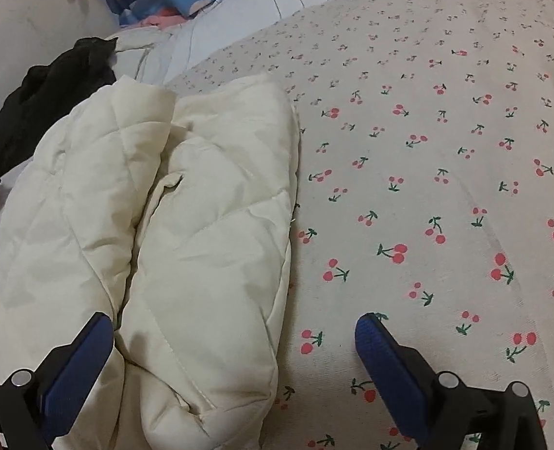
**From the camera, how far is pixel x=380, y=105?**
Roughly 250 millimetres.

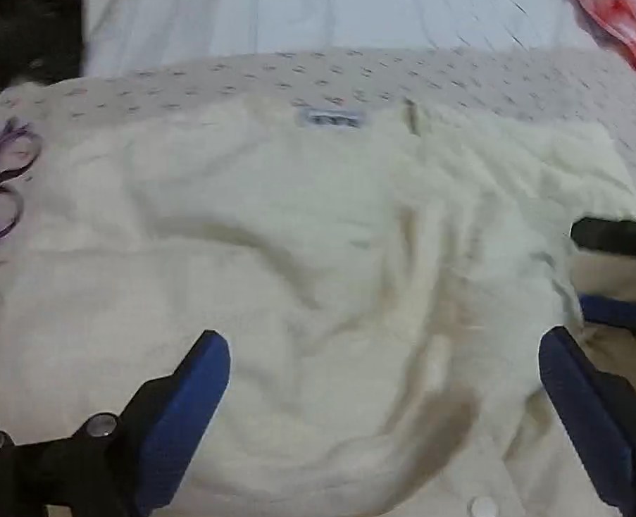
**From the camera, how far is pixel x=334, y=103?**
Roughly 442 millimetres.

